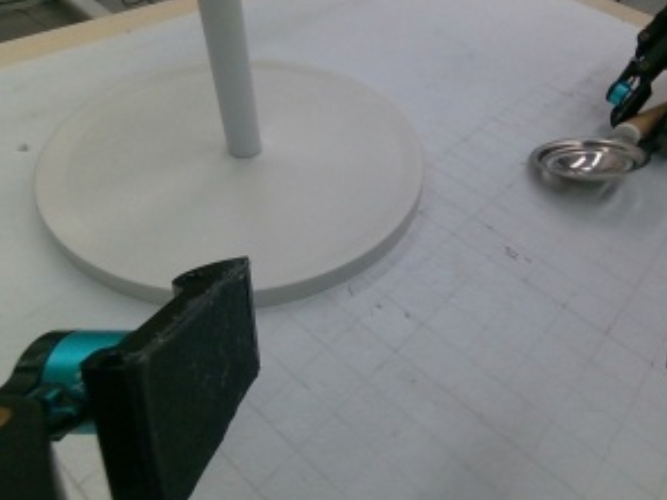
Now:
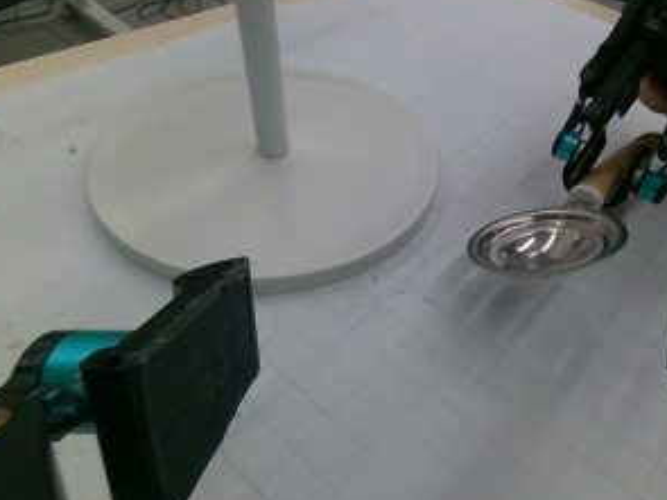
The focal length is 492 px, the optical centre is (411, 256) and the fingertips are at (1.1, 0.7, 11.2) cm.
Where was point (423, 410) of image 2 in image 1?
[404, 438]
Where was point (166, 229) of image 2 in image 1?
[123, 237]
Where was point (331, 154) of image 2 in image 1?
[307, 153]
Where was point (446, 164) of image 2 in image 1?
[431, 163]
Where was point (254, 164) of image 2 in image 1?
[223, 164]
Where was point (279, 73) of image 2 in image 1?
[247, 63]
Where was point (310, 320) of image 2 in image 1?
[279, 338]
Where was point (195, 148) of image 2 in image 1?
[159, 146]
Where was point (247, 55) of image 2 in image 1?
[210, 44]
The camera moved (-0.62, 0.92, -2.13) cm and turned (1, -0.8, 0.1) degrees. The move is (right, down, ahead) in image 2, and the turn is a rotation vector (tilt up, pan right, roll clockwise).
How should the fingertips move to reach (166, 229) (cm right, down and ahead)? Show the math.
Match in image 1: (123, 237)
Lens distortion: small
With the camera's turn undone = (123, 237) rotated by (-1, 0.8, -0.1) degrees = (132, 246)
Parallax in x = 132 - 166 = -34 px
Pixels from centre = 132 - 411 = -279 px
Depth = (focal length * move right - pixels from centre * move ahead) / parallax = (492 * (-0.62) - (-279) * (-2.13)) / (-34) = (-305.04 - 594.27) / (-34) = -899.31 / (-34) = 26.5 cm
Right of the camera: about -13.4 cm
Down from the camera: about -1.4 cm
From the fingertips = (right, down, depth) - fingertips = (-13.4, -1.4, 26.5) - (1.1, 0.7, 11.2) = (-14.5, -2.1, 15.3) cm
Would closing now pinch that exact spot? no
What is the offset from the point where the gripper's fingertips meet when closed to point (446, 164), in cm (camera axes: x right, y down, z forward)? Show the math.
Match in image 1: (431, 163)
Lens distortion: small
With the camera's turn undone = (431, 163) rotated by (-1, 0.8, -0.1) degrees = (438, 172)
Parallax in x = 438 - 446 = -8 px, too small to triangulate
Depth: about 33.7 cm
Right of the camera = (x - centre x) * depth / focal length = (446 - 411) * 33.7 / 492 = 2.4 cm
Down from the camera = (y - centre y) * depth / focal length = (164 - 256) * 33.7 / 492 = -6.3 cm
From the fingertips = (right, down, depth) - fingertips = (2.4, -6.3, 33.7) - (1.1, 0.7, 11.2) = (1.3, -7.0, 22.5) cm
Would closing now pinch that exact spot? no
